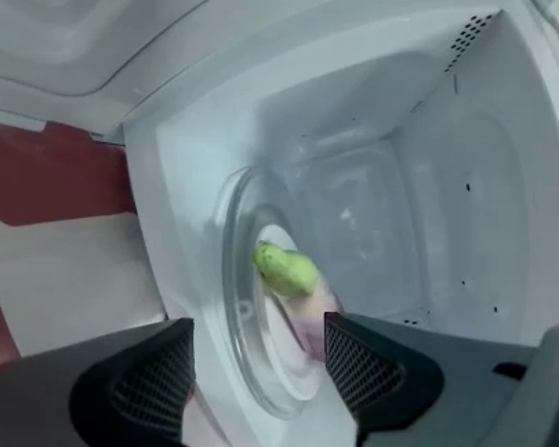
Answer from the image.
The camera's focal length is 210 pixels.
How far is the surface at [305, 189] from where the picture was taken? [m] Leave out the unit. 0.339
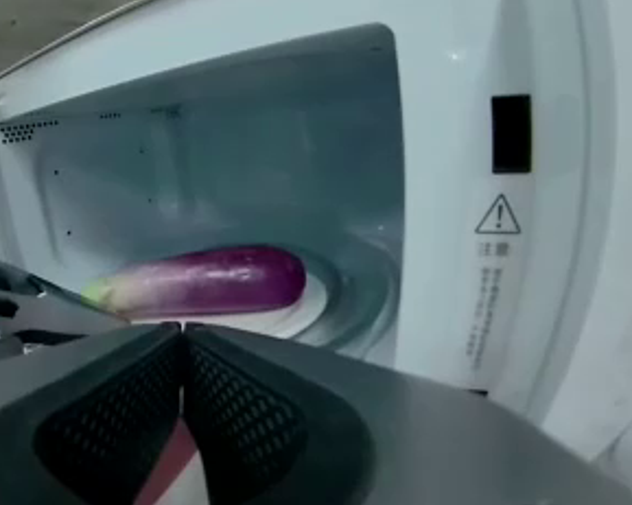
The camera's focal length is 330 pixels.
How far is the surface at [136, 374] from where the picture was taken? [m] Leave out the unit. 0.080
